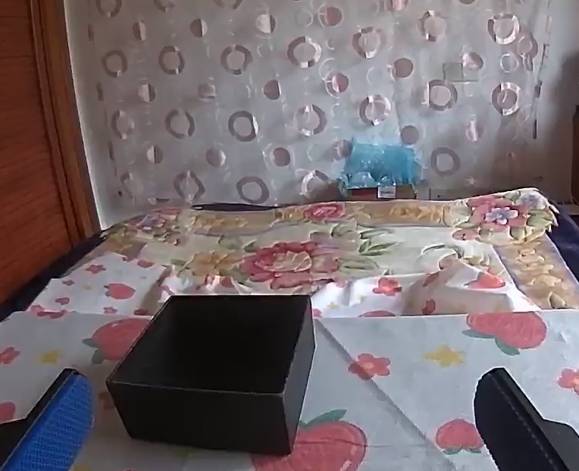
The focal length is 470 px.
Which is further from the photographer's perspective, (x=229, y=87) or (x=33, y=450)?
(x=229, y=87)

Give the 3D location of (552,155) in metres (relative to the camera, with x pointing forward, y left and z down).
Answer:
(1.963, -1.260, -0.389)

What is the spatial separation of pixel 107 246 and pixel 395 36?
150.1 cm

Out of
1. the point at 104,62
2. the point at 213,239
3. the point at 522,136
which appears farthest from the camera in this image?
the point at 104,62

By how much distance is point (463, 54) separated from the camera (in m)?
1.884

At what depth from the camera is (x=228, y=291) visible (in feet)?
3.448

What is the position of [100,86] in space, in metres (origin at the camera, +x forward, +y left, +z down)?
(2.170, 0.964, -0.763)

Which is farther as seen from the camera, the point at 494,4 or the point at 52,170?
the point at 494,4

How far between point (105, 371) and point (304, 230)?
1040 millimetres

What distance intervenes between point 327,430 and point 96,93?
90.75 inches

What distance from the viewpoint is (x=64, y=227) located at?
4.473 feet

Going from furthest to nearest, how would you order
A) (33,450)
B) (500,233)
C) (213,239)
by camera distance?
(213,239) > (500,233) > (33,450)

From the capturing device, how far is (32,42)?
3.840 ft

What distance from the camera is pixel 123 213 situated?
2.406m

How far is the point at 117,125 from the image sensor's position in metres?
2.239

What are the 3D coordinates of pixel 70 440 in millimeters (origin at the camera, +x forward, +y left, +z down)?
(95, 52, 48)

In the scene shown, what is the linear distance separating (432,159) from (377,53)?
1.807ft

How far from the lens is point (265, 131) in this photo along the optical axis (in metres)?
2.161

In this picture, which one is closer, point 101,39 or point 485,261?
point 485,261

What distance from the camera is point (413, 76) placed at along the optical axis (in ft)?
6.515

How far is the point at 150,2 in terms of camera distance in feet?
6.532

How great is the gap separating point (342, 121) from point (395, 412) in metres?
1.921

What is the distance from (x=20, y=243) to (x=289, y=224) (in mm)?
815
